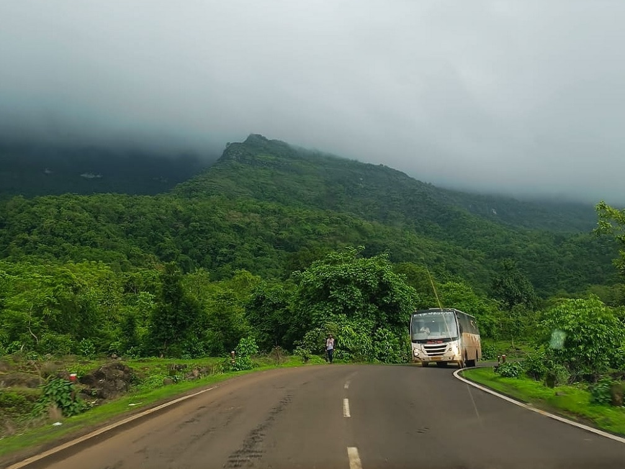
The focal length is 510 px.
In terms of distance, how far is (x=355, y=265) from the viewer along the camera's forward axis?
126ft

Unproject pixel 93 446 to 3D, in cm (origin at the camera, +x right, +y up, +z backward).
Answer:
(-336, -325, -782)

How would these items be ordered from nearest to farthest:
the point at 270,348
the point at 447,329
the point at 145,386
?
1. the point at 145,386
2. the point at 447,329
3. the point at 270,348

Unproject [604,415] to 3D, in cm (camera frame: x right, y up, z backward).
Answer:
(535, -333, -933)

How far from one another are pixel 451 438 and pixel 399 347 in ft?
102

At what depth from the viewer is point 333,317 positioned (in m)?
36.4

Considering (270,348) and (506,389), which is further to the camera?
(270,348)

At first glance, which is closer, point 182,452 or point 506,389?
point 182,452

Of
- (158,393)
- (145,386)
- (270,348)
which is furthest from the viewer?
(270,348)

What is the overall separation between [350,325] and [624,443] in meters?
28.6

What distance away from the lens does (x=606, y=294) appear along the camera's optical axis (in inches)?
2805

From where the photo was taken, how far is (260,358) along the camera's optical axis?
102 ft

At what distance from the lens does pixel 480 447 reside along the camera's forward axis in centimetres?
730

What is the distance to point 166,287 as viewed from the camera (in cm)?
4211

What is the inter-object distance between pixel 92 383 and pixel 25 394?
2.26 metres

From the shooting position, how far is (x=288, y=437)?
26.7 feet

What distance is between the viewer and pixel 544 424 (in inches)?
353

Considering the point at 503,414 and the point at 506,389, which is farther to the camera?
the point at 506,389

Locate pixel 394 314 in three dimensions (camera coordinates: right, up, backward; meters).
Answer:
(6.19, -6.07, -38.48)

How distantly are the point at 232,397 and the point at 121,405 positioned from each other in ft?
9.38

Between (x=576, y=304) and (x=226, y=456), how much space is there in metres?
15.7

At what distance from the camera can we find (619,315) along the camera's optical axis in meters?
24.3

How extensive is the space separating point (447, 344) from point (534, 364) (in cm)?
856
